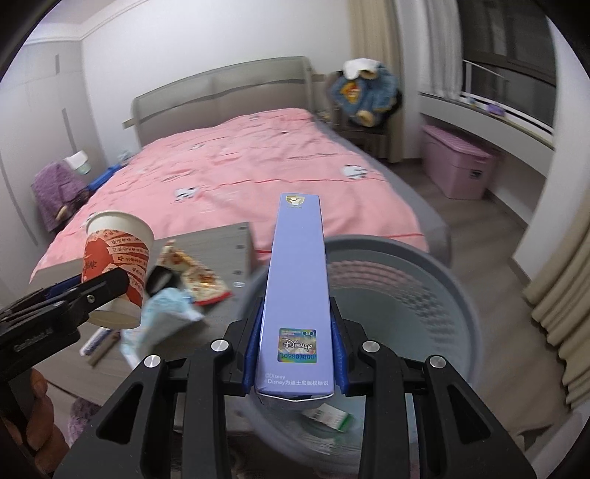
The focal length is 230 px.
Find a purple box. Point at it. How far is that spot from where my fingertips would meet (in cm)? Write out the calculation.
Where the fingertips would meet: pixel (297, 309), depth ≈ 12.9 cm
Purple box: pixel (299, 284), depth ≈ 11.4 cm
Ahead = object depth - fingertip depth = 11.4 - 12.9 = -1.5 cm
Right of the fingertips ≈ 0.1 cm
Down from the fingertips ≈ -1.8 cm
Total distance = sqrt(ahead^2 + right^2 + down^2) = sqrt((-1.5)^2 + 0.1^2 + (-1.8)^2) = 2.3 cm
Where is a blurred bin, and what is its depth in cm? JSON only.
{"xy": [424, 295], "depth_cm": 25.8}
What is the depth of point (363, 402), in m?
0.319
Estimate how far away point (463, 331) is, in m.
0.184
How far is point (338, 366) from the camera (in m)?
0.076
